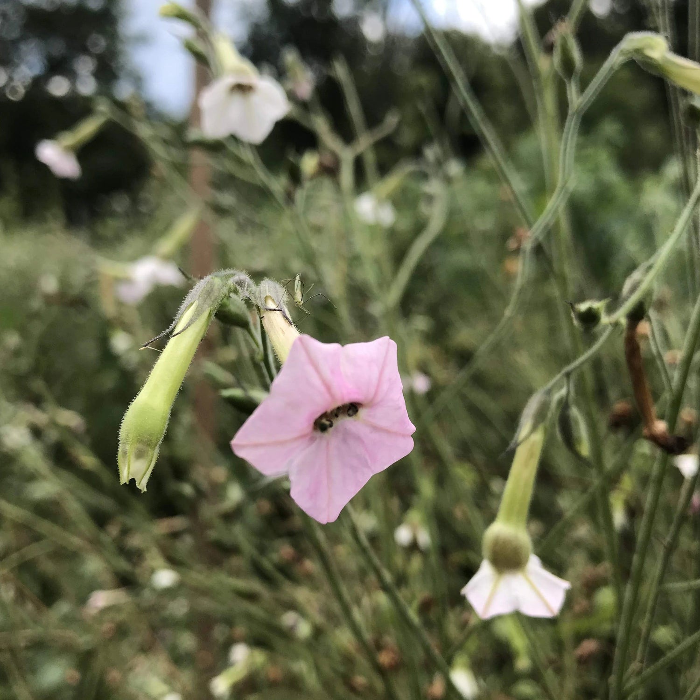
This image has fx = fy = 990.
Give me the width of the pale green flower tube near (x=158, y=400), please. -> around 0.6 cm
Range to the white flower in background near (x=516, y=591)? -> around 21.6 cm
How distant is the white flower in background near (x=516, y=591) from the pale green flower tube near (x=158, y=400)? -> around 9.0 cm
